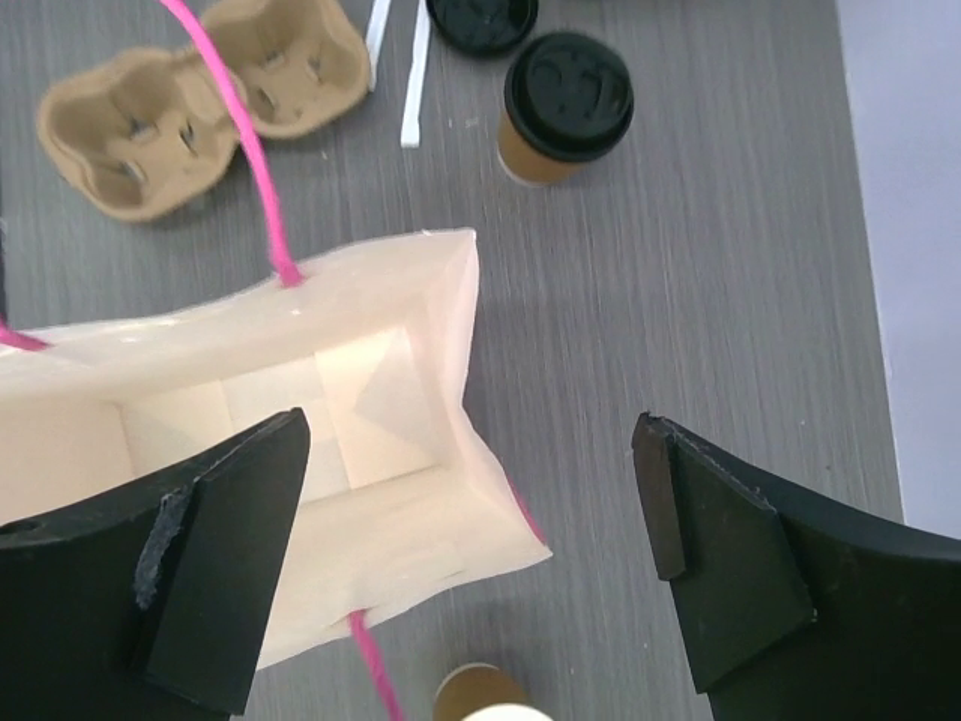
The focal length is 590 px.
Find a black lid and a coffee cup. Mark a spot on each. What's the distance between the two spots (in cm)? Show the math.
Black lid: pixel (568, 93), depth ≈ 37.7 cm
Coffee cup: pixel (478, 691), depth ≈ 38.4 cm
Gap across the image ≈ 39.3 cm
Depth gap = 38.4 - 37.7 = 0.7 cm
Straight-line distance = √(gap across the image² + depth gap²) = √(39.3² + 0.7²) = 39.3 cm
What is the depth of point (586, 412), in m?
0.47
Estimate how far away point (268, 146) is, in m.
0.43
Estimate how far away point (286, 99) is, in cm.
43.9
